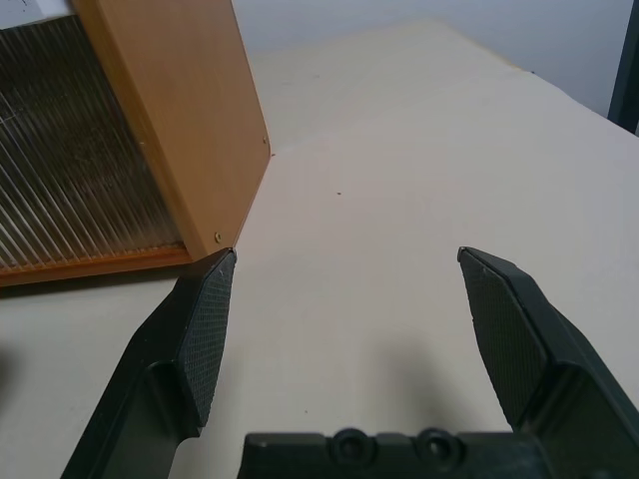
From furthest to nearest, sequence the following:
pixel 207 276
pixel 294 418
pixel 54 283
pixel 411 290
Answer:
pixel 54 283, pixel 411 290, pixel 294 418, pixel 207 276

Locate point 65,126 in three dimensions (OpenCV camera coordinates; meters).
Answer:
(-0.108, -0.049, 0.169)

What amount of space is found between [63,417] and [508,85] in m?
0.391

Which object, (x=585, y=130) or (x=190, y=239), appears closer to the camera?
(x=190, y=239)

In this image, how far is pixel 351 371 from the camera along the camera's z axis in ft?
0.494

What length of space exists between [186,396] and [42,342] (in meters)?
0.169

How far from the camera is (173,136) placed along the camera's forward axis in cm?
17.4

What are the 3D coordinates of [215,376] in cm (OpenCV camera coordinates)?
(-2.1, 3.0, 8.5)

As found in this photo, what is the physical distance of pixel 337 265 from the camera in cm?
19.9

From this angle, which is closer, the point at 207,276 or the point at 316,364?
the point at 207,276

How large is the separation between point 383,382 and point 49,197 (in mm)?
177

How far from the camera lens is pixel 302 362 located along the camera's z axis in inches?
6.23

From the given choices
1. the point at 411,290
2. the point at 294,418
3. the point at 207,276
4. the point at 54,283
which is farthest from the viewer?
the point at 54,283

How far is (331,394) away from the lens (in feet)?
0.475

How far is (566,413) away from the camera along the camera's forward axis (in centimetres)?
6.7

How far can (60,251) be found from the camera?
0.688 feet

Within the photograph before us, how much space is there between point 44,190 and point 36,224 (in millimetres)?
23

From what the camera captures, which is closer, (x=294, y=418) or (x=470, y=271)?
(x=470, y=271)

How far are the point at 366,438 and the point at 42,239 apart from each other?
0.210 meters

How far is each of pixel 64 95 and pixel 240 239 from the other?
0.363ft

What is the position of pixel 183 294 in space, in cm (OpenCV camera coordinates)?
(-2.6, 1.1, 8.0)

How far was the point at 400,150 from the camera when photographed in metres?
0.283

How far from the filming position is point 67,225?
7.86 inches
